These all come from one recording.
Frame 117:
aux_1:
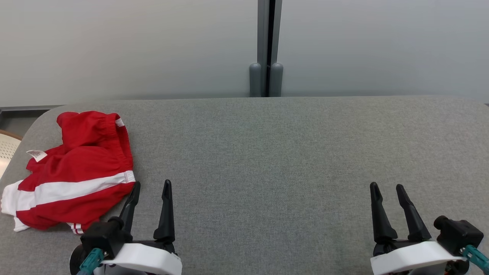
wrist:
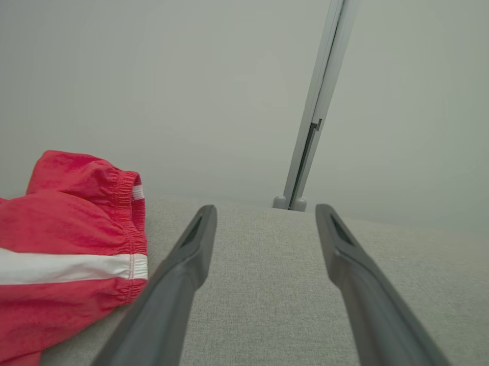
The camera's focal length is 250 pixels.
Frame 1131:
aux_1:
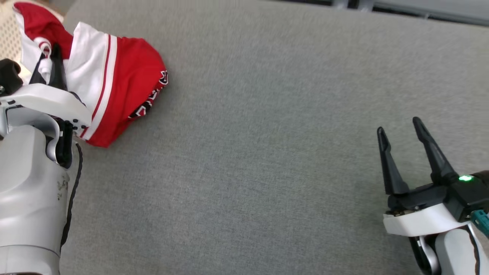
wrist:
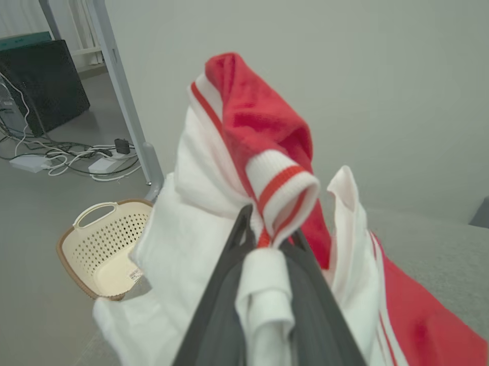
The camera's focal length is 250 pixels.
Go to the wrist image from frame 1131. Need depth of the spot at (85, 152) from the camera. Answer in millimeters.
1309 mm.

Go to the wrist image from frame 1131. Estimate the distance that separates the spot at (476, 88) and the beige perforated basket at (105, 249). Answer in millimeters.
956 mm.

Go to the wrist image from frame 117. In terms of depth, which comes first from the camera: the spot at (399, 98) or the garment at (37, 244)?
The garment at (37, 244).

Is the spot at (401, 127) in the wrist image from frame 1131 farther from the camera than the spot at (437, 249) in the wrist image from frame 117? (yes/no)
Yes.

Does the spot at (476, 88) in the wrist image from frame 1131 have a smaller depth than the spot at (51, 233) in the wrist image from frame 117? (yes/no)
No.

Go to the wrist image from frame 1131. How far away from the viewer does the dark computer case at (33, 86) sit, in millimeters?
1460 mm.

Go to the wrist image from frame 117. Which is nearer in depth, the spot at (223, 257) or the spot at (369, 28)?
The spot at (223, 257).

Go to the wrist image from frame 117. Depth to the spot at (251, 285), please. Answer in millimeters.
282 mm.

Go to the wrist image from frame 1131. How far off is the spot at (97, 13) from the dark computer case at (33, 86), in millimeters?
1145 mm.

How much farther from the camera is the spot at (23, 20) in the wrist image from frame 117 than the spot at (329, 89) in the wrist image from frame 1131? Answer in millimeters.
83 mm.

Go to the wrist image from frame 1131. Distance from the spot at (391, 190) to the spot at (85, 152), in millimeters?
1365 mm.

